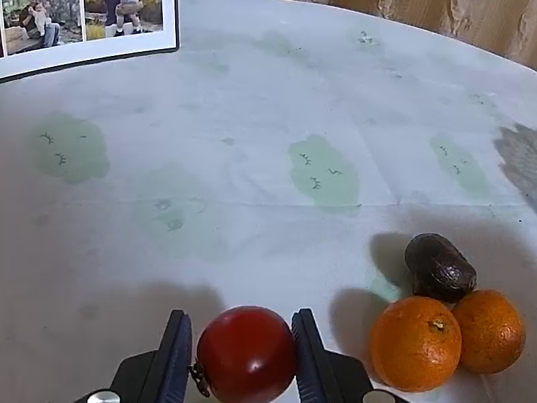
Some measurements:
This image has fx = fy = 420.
Prompt: Which way must the red tomato-like fruit @ (247,348) move to reach the orange fruit @ (413,348), left or right?
Response: Right.

Prompt: For grasp planning: is the width of the red tomato-like fruit @ (247,348) more than 6cm? Reply YES or NO.
Response: NO.

